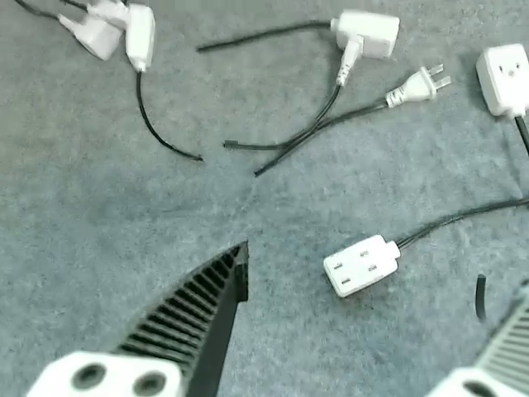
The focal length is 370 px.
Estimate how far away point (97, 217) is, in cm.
34.4
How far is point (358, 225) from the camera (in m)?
0.299
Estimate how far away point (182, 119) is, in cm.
35.2
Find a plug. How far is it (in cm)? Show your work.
Pixel: (355, 268)
Edges: (329, 280), (397, 247)
Apparent size = √((397 − 329)² + (280 − 247)²) = 76 px
Real size ≈ 5.7 cm
Distance = focal length × real size / apparent size = 370 × 5.7 / 76 = 27.8 cm
